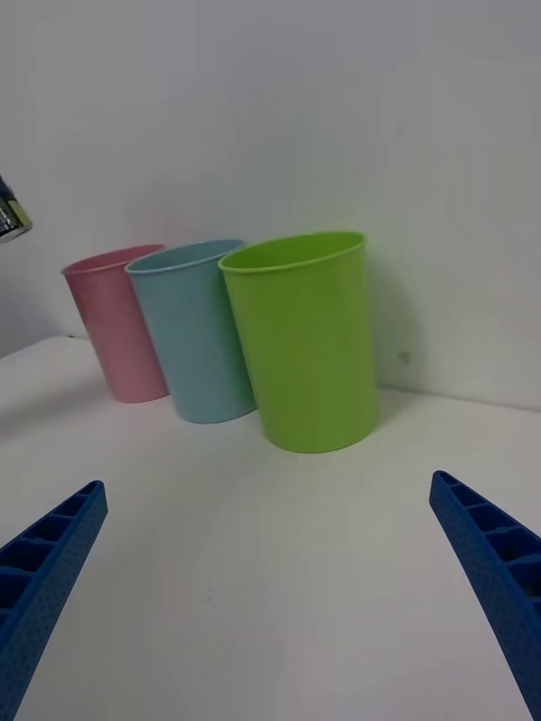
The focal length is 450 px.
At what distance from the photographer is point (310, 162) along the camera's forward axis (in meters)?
0.54

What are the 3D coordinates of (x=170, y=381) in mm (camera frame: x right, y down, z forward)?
(-132, 24, 615)

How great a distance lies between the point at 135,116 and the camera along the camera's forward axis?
26.22 inches

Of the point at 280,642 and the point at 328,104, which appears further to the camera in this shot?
the point at 328,104

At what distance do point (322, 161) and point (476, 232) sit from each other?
19.5 cm

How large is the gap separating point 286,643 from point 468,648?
0.406 feet

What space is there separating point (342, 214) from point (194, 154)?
24.5cm

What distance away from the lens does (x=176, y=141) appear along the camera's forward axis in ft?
2.10

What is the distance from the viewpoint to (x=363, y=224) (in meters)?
0.53

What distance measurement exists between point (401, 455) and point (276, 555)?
17.9 cm

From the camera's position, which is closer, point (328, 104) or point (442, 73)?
point (442, 73)

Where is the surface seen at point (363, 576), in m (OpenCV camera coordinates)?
(0.079, 0.172, 0.356)

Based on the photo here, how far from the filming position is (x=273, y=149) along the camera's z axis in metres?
0.56

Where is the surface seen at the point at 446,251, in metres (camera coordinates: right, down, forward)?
(0.201, -0.124, 0.489)

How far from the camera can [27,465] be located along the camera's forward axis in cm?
60.2

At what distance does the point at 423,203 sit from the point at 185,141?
0.35 meters

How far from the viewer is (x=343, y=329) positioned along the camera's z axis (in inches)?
17.82

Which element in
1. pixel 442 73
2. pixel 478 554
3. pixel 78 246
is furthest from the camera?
pixel 78 246

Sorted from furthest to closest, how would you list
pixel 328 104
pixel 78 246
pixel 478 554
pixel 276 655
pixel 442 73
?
1. pixel 78 246
2. pixel 328 104
3. pixel 442 73
4. pixel 276 655
5. pixel 478 554

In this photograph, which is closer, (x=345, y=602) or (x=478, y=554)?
(x=478, y=554)

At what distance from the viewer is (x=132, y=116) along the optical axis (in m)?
0.67

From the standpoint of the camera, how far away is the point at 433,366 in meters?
0.56

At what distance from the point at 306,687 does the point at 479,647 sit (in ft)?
0.39
